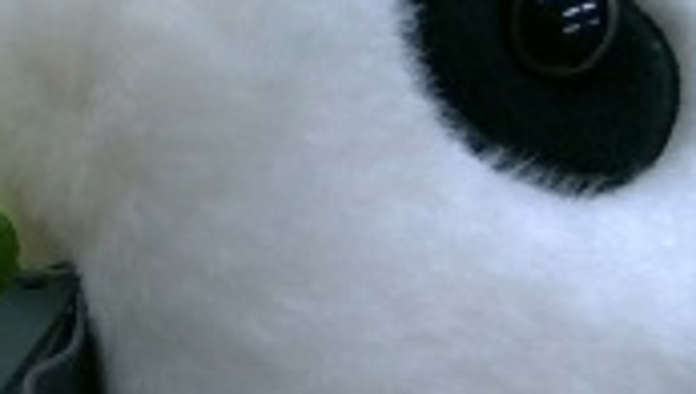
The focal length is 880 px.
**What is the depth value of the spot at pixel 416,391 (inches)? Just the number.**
3.2

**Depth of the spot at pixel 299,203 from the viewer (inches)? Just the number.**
3.1

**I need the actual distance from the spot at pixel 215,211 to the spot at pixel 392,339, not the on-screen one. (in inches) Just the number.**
0.8

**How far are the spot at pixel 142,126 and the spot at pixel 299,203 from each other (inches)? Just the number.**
0.7

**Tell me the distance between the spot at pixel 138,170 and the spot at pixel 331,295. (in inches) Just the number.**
0.9

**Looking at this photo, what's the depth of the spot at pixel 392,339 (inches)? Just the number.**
3.2

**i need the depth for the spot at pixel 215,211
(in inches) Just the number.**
3.2

